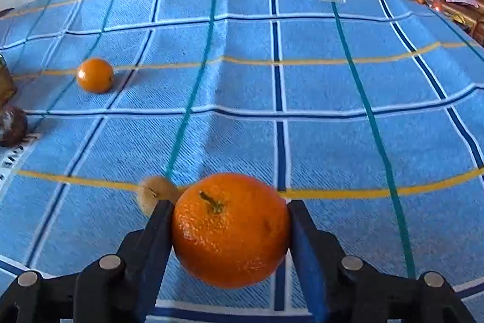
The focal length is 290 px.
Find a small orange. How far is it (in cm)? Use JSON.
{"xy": [231, 223], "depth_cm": 9.4}
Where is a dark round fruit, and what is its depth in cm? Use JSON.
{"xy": [10, 123], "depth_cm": 21.2}
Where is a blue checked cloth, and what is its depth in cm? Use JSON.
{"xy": [359, 102], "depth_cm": 23.3}
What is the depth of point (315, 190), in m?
0.176
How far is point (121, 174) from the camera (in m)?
0.193
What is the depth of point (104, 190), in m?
0.182
